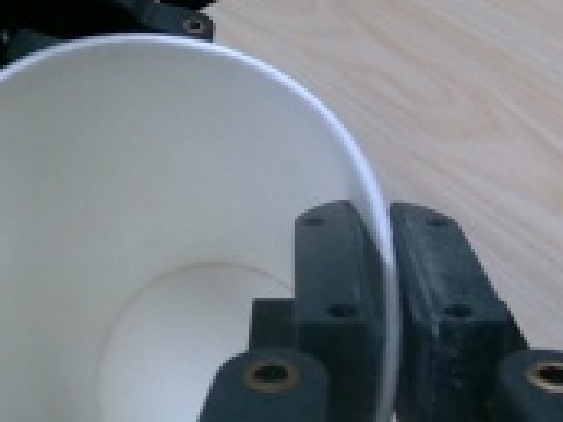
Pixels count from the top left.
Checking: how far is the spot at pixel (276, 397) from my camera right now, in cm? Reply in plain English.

From the viewpoint of this photo, the spot at pixel (276, 397) is 6.2 cm away.

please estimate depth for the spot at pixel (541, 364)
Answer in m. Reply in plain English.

Along the camera's viewing axis, the spot at pixel (541, 364) is 0.069 m out.

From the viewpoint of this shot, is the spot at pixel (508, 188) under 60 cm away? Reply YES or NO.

YES.

